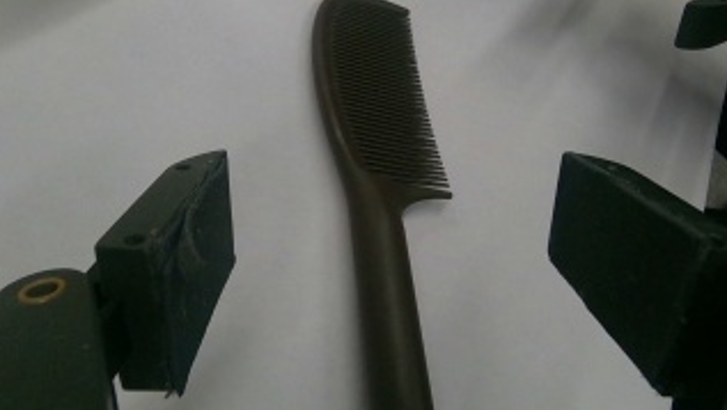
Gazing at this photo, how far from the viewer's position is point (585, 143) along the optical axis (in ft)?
0.854

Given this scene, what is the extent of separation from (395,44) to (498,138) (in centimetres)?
6.5

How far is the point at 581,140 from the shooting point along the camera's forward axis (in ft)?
0.852

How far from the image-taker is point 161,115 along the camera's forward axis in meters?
0.169

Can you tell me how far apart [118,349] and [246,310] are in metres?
0.089

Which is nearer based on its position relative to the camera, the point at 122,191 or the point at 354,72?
the point at 122,191

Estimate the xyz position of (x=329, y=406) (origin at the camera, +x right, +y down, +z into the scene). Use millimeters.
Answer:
(-11, 62, 156)

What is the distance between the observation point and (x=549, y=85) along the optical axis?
0.267m

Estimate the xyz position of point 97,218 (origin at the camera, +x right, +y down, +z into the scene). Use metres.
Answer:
(-0.081, 0.004, 0.148)

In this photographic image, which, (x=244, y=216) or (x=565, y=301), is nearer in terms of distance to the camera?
(x=244, y=216)

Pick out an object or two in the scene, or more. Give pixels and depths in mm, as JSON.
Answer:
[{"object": "comb", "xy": [379, 179], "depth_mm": 181}]

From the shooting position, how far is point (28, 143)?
0.147m

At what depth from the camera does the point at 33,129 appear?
14.9 cm

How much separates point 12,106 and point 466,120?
0.584 ft

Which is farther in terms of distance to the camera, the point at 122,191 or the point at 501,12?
the point at 501,12

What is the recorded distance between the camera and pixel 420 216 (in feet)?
0.652

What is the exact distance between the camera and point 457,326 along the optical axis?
0.611 feet

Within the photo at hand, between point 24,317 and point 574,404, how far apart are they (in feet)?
0.625
